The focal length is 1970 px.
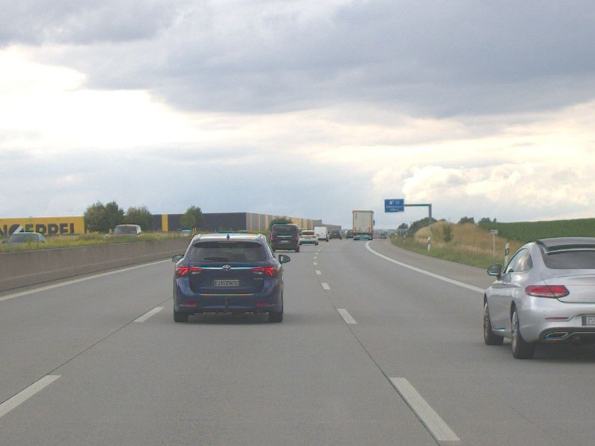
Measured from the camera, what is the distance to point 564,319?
21.1 m

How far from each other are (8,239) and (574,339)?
97.5 feet

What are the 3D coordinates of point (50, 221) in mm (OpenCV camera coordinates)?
(-7531, -49, 60015)

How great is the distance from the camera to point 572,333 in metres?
21.0

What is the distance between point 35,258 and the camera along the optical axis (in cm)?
5101

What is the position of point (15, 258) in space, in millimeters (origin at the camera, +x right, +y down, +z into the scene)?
(-6821, 852, 47612)

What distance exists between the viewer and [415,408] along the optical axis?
55.2 feet

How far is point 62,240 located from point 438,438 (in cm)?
4705

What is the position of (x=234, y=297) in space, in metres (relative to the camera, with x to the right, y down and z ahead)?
(-0.95, 1.11, 29.49)

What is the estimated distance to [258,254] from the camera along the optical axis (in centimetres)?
2951

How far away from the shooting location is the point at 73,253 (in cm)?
5967

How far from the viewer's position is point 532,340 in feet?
77.8

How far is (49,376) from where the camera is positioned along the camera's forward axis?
2009 centimetres

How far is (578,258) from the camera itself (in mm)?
21759
